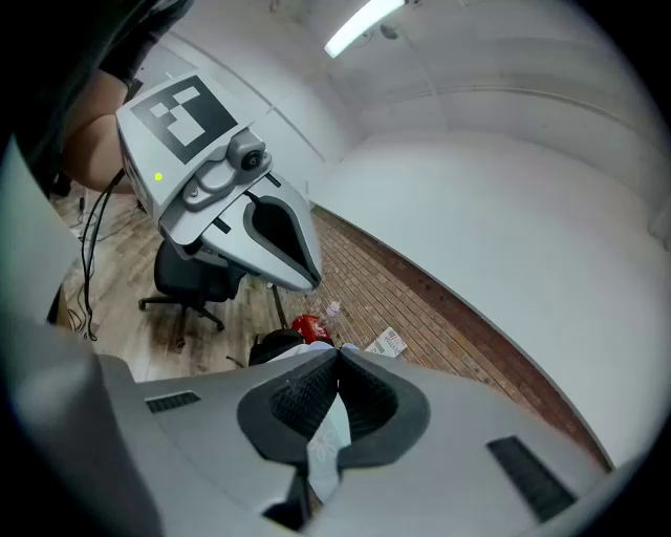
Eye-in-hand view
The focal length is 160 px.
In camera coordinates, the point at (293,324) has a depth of 161.4cm.
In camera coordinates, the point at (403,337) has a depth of 110.3cm.
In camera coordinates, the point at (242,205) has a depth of 9.5cm.
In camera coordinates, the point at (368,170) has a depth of 224.2cm.
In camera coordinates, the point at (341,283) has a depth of 175.9cm.
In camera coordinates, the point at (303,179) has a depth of 291.6cm.
